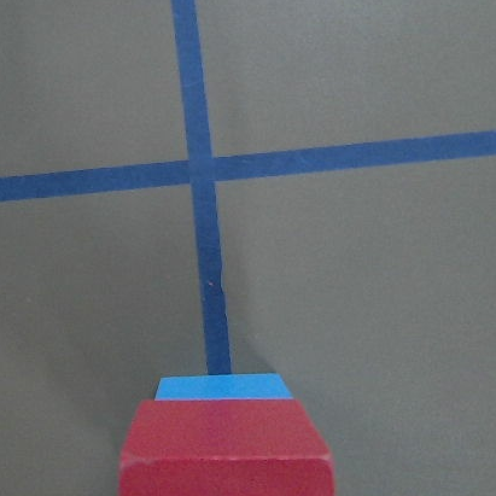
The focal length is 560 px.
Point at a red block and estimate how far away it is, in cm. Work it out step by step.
Location: (193, 453)
Endpoints: (122, 453), (330, 453)
Size in the image = 330 − 122 = 208 px
Physical size ≈ 5.3 cm
Depth = focal length × physical size ÷ size in the image = 560 × 5.3 ÷ 208 = 14.3 cm
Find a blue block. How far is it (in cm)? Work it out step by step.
Location: (220, 386)
Endpoints: (158, 387), (285, 386)
Size in the image = √((285 − 158)² + (387 − 386)²) = 127 px
Physical size ≈ 4.9 cm
Depth = focal length × physical size ÷ size in the image = 560 × 4.9 ÷ 127 = 21.6 cm
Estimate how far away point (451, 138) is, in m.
0.230
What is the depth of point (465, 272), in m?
0.229
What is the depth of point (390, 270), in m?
0.230
